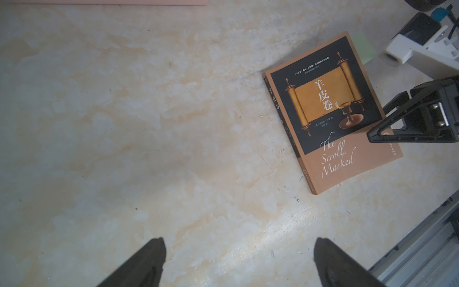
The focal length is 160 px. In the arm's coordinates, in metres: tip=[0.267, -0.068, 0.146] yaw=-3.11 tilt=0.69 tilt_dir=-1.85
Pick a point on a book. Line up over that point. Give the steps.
Book: at (327, 105)
Going straight down, the gripper lands at: (207, 202)
Gap right in the image ~ 0.184 m
Gap up in the image ~ 0.137 m
Image right, in the arm's axes = (cos(yaw), sin(yaw)) = (cos(-3.11), sin(-3.11)) = (-1.000, -0.032)
Image up, in the arm's axes = (-sin(yaw), cos(yaw)) = (0.032, -1.000)
Move = gap right * image right + gap up * image up = 0.184 * (-1.000, -0.032) + 0.137 * (0.032, -1.000) = (-0.180, -0.143) m
Target = tip + move = (0.267, -0.068) + (-0.180, -0.143) = (0.087, -0.211) m
Length of the move = sqrt((-0.180)**2 + (-0.143)**2) = 0.230 m
Already lined up (within 0.02 m)? 0.230 >= 0.02, so no
